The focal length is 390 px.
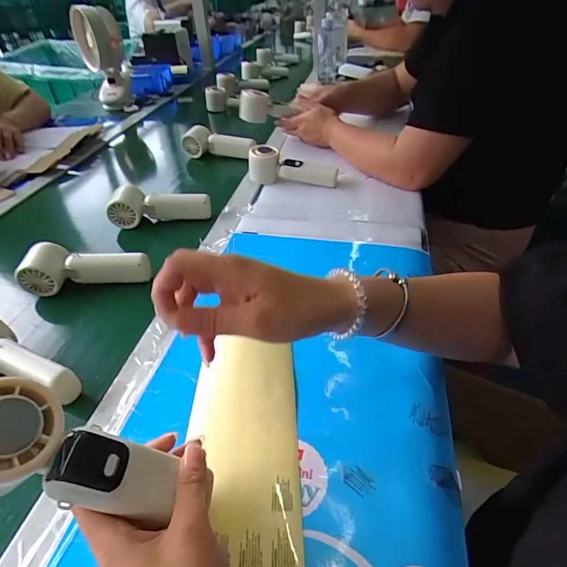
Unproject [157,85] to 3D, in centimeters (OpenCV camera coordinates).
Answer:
(-41.3, -64.9, 127.3)

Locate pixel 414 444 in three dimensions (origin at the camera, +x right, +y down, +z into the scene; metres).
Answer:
(0.113, 0.139, 0.335)

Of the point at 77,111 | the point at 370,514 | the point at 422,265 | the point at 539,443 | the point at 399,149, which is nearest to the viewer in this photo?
the point at 370,514

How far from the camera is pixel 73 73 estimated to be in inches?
63.26

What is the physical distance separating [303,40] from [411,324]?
94.87 inches

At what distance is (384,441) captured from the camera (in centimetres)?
33.8

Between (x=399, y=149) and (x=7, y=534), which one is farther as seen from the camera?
(x=399, y=149)

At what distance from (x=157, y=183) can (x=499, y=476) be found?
136.8 cm

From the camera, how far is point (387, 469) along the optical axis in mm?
319

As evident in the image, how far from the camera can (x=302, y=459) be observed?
0.328 m

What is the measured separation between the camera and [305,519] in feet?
0.960

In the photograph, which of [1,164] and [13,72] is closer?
[1,164]

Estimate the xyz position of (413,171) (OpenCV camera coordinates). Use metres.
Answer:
(0.224, -0.194, 0.672)

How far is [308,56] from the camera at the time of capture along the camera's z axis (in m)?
2.082

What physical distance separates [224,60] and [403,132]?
134.2 cm

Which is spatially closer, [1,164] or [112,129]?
[1,164]

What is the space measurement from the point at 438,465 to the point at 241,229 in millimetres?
427

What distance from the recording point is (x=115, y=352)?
46.5 cm

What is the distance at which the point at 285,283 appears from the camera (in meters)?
0.265

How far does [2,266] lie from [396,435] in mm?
1150

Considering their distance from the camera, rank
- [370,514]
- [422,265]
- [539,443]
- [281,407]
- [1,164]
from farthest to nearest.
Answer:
[539,443] > [1,164] > [422,265] > [281,407] > [370,514]

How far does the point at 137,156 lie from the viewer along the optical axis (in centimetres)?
132.2

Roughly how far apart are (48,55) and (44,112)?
127.1cm
